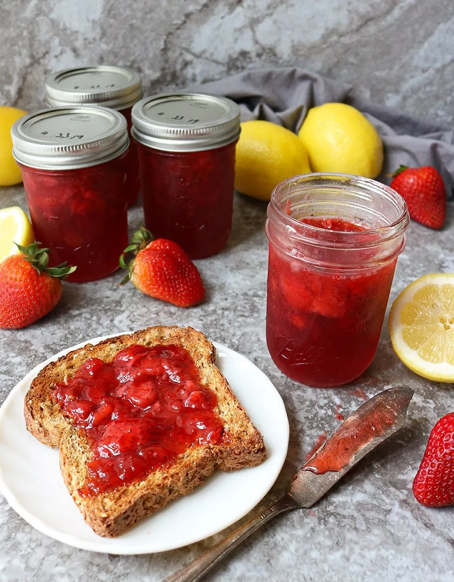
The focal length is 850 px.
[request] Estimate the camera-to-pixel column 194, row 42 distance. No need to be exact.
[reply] 0.65 metres.
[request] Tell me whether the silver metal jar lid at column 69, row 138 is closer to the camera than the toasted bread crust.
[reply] No.
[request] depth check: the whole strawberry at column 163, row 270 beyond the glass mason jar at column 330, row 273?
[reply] Yes.
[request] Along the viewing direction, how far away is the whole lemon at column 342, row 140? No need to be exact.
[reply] 0.62 metres.
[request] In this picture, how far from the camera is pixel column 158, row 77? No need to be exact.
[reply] 0.67 metres.
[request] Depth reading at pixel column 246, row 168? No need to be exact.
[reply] 0.62 metres.
